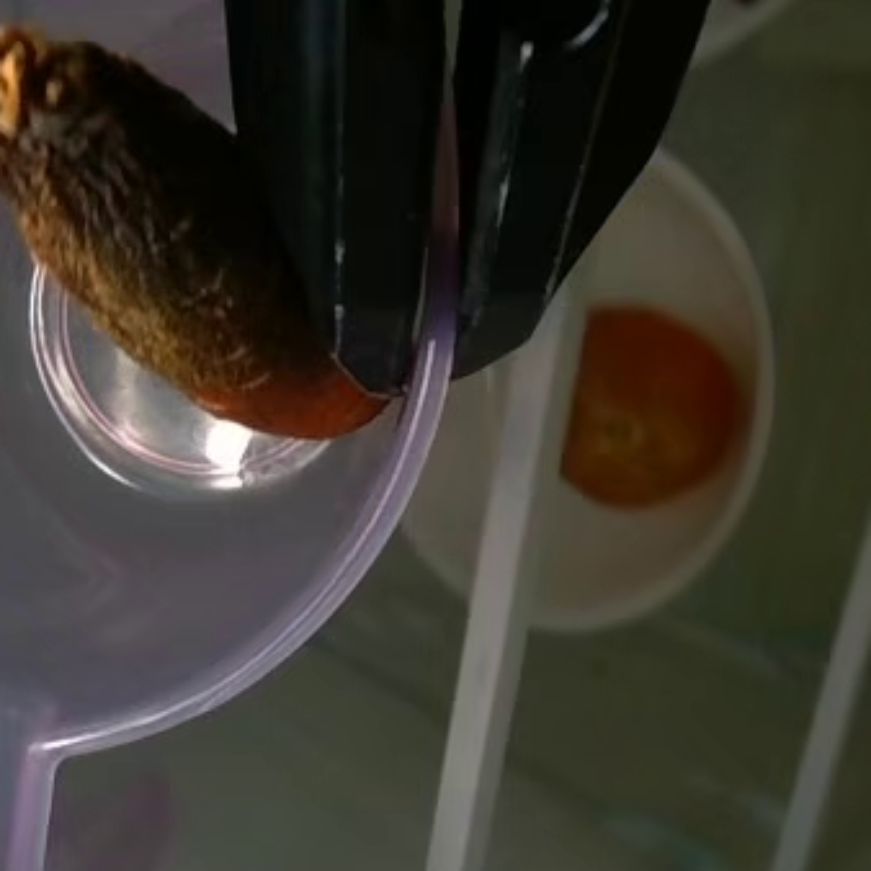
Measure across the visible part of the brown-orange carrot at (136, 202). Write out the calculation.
True size ≈ 4.2 cm
Opposite edges: (34, 29), (272, 433)
Size in the image = sqrt((272 - 34)^2 + (433 - 29)^2) = 469 px
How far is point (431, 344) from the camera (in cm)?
8.5
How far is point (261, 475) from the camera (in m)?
0.15
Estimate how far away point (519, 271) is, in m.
0.08
